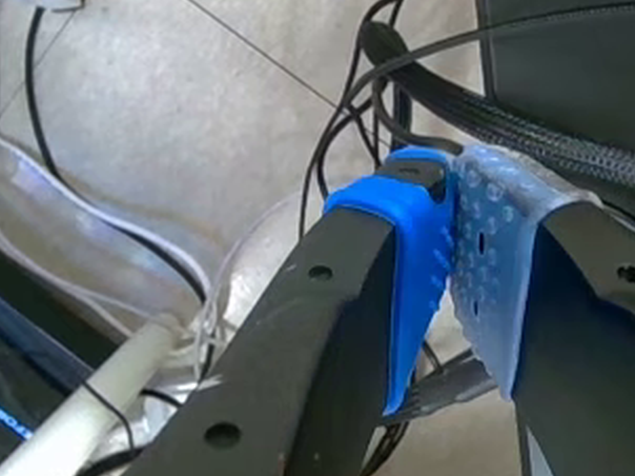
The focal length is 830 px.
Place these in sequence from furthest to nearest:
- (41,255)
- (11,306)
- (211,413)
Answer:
(41,255) → (11,306) → (211,413)

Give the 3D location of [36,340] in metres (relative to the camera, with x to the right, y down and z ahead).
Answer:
(-0.258, 0.092, 0.799)

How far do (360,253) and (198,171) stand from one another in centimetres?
76.1

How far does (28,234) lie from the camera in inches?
34.13

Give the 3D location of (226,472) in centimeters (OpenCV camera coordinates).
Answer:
(-0.7, 1.7, 6.3)

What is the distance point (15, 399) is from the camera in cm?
77.7

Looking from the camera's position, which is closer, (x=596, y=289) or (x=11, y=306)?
(x=596, y=289)

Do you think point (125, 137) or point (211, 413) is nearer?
point (211, 413)

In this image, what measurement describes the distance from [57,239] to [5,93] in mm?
155

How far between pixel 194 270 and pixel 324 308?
0.78m

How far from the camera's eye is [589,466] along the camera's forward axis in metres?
0.09

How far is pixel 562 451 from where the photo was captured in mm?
97

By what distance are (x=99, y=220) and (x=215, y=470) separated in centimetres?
82.3

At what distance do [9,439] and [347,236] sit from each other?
2.373ft

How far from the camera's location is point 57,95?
838 millimetres

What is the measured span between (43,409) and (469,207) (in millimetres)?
735

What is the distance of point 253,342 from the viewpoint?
0.256 ft

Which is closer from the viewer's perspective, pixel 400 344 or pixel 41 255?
pixel 400 344

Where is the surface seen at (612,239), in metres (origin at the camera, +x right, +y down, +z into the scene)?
(0.033, 0.000, 0.090)

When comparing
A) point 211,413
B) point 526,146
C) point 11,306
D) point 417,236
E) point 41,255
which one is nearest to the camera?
point 211,413

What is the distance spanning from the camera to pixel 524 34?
0.33 metres

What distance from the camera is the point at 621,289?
8.2cm

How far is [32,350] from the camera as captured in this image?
2.630 feet
